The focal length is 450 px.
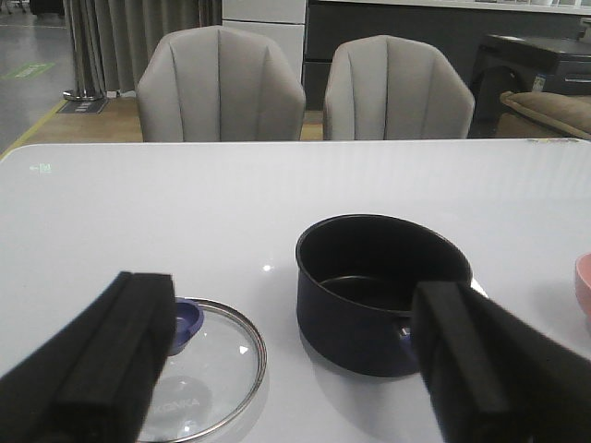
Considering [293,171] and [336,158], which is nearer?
[293,171]

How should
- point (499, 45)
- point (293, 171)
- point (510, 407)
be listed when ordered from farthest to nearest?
point (499, 45) > point (293, 171) > point (510, 407)

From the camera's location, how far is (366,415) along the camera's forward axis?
384 mm

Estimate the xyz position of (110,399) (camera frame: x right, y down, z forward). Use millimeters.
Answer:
(-29, 31, 71)

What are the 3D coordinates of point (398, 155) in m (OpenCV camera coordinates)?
(0.212, -0.094, 0.939)

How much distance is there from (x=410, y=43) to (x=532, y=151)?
1.997 ft

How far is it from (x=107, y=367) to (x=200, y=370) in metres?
0.369

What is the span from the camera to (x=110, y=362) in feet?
0.252

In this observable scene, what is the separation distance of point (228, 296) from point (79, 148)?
53.6 cm

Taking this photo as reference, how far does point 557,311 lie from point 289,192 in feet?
1.359

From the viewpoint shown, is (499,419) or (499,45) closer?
(499,419)

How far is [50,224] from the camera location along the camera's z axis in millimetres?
624

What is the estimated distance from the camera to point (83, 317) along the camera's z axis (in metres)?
0.088

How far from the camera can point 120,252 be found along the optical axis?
0.577 metres

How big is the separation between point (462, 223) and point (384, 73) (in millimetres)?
865

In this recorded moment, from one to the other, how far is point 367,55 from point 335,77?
0.150m

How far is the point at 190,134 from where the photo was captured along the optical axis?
1.370 metres

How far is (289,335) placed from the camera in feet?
1.514

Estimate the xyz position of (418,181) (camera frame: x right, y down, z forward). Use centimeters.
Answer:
(22.3, -3.6, 82.7)

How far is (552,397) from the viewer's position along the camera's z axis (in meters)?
0.070

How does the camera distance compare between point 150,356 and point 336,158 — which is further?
point 336,158

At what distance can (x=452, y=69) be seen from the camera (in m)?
1.407

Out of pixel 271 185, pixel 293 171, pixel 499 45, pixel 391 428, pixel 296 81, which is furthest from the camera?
pixel 499 45
